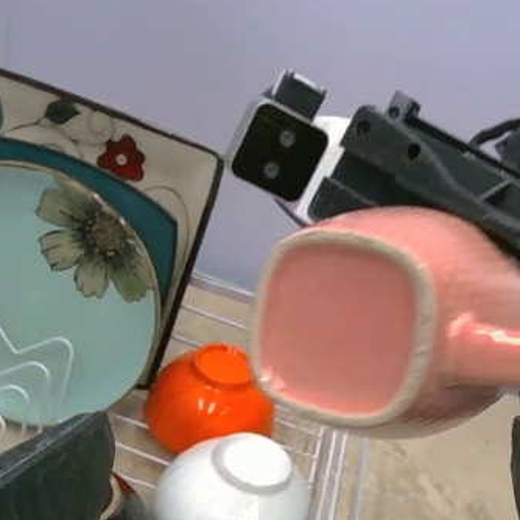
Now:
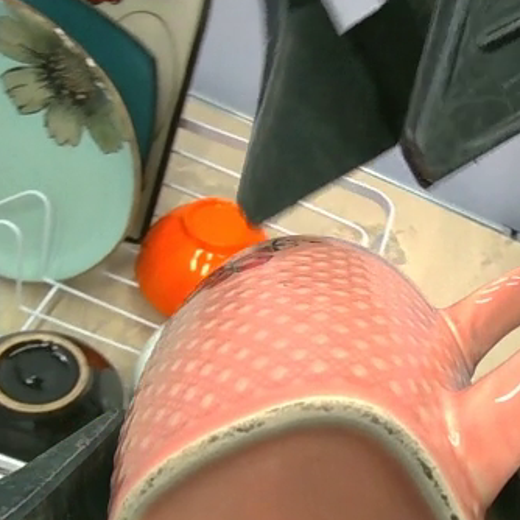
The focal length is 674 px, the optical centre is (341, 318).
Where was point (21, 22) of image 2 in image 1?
[64, 193]
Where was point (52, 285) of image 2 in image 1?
hidden
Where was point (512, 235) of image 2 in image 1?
hidden
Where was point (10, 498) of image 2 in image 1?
on the gripper
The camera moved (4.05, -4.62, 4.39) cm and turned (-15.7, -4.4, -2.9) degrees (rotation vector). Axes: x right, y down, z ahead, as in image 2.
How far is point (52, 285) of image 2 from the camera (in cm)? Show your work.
Match in image 1: hidden, so can't triangulate
Estimated depth ≈ 50.6 cm
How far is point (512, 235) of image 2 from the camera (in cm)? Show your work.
Match in image 1: hidden, so can't triangulate
Estimated depth ≈ 76.6 cm
